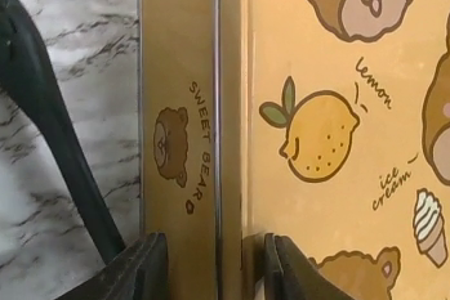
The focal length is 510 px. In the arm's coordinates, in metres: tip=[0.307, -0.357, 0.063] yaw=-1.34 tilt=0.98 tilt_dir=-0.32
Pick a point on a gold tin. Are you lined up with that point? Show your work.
Gold tin: at (337, 19)
Spot straight below the gripper: (213, 247)
Gap right in the image: about 0.039 m
Gap up in the image: about 0.070 m
Image right, in the arm's axes = (cos(yaw), sin(yaw)) = (cos(-1.34), sin(-1.34)) = (0.229, -0.973)
Image up, in the arm's axes = (-sin(yaw), cos(yaw)) = (0.973, 0.229)
Move = gap right * image right + gap up * image up = 0.039 * (0.229, -0.973) + 0.070 * (0.973, 0.229) = (0.077, -0.022) m
Goal = tip + move = (0.307, -0.357) + (0.077, -0.022) = (0.384, -0.379) m
Distance to move = sqrt(0.077^2 + (-0.022)^2) = 0.080 m
Lined up (within 0.02 m)? 0.080 >= 0.02, so no
